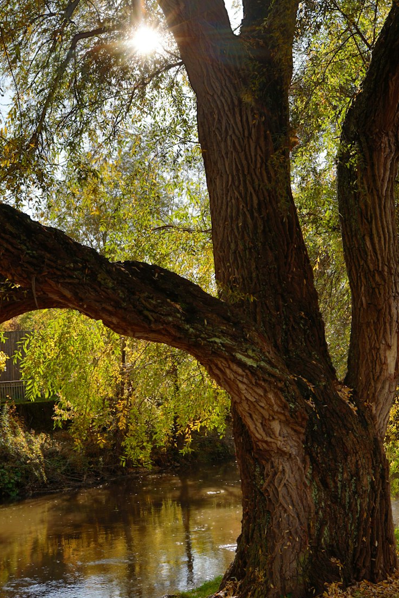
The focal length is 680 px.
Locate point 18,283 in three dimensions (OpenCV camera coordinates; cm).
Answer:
(-155, -13, 581)

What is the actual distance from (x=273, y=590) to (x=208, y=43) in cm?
576

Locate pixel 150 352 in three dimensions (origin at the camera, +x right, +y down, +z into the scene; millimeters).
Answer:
(-893, 974, 12301)

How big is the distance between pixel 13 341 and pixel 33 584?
14.6 meters

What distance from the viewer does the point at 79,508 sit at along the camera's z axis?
59.8 feet

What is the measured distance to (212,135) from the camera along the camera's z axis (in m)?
7.58

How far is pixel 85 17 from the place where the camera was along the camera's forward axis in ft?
31.9

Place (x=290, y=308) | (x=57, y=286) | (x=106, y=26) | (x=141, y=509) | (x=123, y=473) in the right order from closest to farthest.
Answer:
(x=57, y=286) → (x=290, y=308) → (x=106, y=26) → (x=141, y=509) → (x=123, y=473)

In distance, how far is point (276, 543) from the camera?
6.49 metres

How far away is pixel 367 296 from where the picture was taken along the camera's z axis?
7.20 meters

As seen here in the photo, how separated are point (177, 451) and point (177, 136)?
15.8 m

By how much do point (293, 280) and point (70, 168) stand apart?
3.74 metres

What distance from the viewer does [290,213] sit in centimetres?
735

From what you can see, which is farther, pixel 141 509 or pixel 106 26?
pixel 141 509

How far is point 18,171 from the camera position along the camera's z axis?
7567 millimetres

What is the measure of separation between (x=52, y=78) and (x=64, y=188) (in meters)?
1.61

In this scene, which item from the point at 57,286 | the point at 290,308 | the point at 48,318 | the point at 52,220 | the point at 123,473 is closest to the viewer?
the point at 57,286

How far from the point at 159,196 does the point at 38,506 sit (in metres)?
10.7

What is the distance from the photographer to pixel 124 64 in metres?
9.31

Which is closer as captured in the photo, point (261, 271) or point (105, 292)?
point (105, 292)

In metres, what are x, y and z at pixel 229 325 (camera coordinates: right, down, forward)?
(0.28, 0.25, 6.39)

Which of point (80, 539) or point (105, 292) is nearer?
point (105, 292)

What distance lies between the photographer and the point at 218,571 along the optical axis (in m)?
12.1
